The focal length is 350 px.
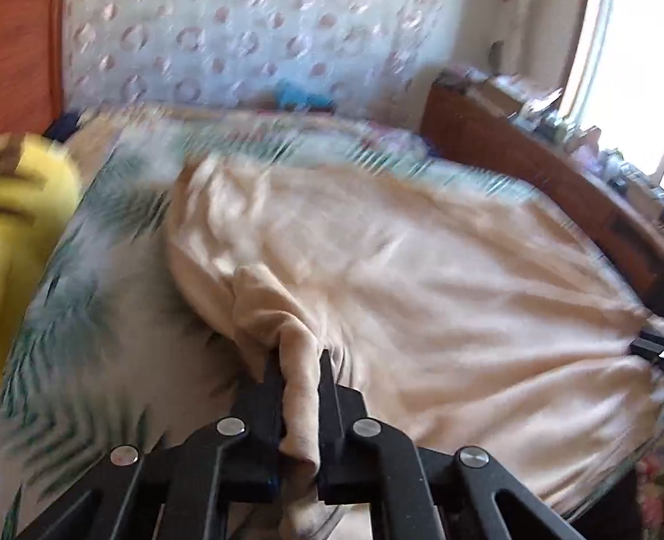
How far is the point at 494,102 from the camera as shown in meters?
1.624

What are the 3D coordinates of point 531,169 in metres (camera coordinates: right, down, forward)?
(0.959, -0.478, 1.421)

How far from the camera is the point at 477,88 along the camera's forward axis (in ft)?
5.623

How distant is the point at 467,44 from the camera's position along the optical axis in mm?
1846

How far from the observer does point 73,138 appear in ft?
2.378

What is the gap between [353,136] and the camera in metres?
1.265

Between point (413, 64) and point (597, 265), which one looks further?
point (413, 64)

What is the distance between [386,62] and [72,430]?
220.1 cm

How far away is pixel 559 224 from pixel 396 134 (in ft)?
3.811

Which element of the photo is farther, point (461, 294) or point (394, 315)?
point (461, 294)

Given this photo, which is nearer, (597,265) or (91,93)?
(597,265)

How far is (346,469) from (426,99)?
2.390 meters

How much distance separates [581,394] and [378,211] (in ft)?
0.767

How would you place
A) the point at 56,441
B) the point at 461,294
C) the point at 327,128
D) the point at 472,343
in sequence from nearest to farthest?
the point at 56,441, the point at 472,343, the point at 461,294, the point at 327,128

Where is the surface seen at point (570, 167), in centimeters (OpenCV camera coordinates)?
(105.6, -44.8, 121.9)

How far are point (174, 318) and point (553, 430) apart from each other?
23.5cm

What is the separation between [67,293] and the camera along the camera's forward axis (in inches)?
6.55

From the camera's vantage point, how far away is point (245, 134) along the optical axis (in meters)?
1.065

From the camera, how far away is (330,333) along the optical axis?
0.628 feet

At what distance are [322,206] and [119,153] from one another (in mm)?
230

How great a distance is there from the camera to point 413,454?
6.7cm

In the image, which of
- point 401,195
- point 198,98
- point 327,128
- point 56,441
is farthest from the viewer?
point 198,98

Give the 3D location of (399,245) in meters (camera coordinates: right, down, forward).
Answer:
(0.055, -0.020, 0.281)
